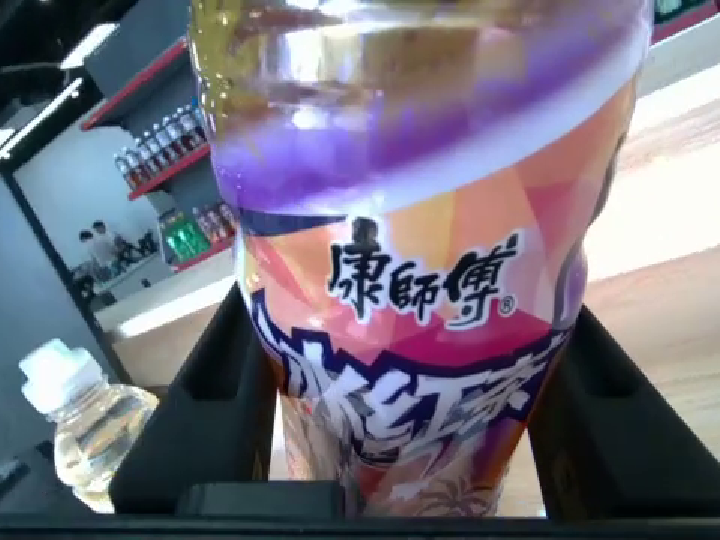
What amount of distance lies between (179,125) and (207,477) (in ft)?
7.316

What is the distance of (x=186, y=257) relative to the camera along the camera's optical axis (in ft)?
7.607

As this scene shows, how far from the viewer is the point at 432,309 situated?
6.8 cm

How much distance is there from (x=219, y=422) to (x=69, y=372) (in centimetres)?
28.0

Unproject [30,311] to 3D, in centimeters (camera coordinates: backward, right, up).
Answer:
(-60.1, -40.3, -5.1)

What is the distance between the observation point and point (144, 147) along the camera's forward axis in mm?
2169

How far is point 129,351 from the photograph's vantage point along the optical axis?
1.982 feet

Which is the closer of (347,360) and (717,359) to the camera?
(347,360)

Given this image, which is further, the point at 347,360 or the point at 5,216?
the point at 5,216

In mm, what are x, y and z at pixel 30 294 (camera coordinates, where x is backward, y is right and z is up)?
(-590, -395, -30)

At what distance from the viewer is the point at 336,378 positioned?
0.257 ft

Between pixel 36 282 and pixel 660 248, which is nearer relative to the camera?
pixel 660 248

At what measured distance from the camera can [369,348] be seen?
73 mm

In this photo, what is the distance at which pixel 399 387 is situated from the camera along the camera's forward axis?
0.075 meters

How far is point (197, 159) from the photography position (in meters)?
2.118

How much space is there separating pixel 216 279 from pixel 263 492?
1.598 ft

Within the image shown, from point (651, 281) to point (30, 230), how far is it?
643mm
